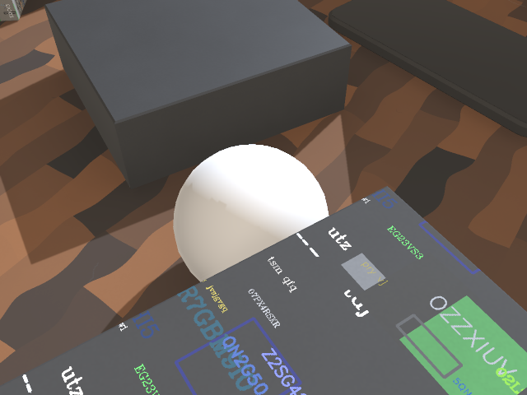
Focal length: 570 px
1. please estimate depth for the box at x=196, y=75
25.4 cm
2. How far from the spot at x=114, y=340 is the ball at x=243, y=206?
8.5 cm
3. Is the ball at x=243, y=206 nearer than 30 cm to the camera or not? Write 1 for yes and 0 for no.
1
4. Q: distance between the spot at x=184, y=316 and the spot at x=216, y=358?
1.1 cm
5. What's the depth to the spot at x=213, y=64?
25.9 cm
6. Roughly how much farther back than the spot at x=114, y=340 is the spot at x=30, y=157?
17.3 cm
